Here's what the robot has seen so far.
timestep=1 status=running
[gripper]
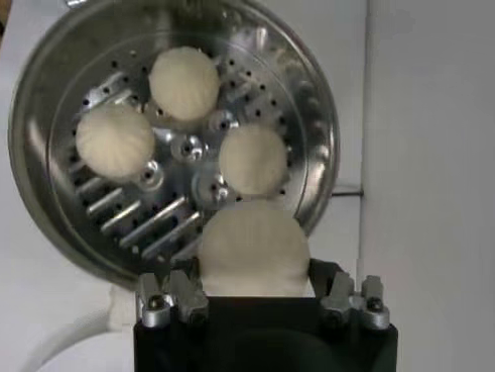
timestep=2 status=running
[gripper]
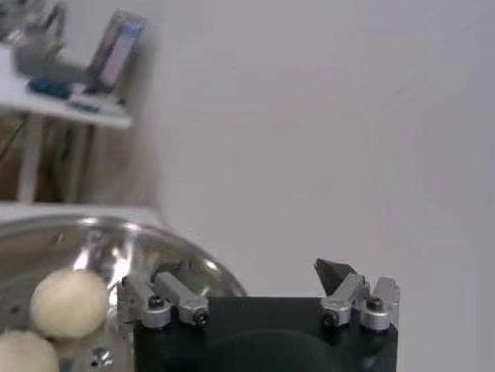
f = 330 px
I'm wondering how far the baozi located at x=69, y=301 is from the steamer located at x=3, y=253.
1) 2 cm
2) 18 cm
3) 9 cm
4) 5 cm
3

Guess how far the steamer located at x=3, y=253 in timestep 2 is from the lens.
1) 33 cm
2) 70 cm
1

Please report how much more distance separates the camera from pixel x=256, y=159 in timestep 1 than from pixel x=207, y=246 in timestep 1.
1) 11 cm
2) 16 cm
1

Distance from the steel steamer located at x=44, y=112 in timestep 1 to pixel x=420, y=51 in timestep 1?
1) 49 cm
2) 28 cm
1

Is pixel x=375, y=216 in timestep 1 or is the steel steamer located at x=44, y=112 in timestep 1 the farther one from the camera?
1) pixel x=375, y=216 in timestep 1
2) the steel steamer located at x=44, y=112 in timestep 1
1

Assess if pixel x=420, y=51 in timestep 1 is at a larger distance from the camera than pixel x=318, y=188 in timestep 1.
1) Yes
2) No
1

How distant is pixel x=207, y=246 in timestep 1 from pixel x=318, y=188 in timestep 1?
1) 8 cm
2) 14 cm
2

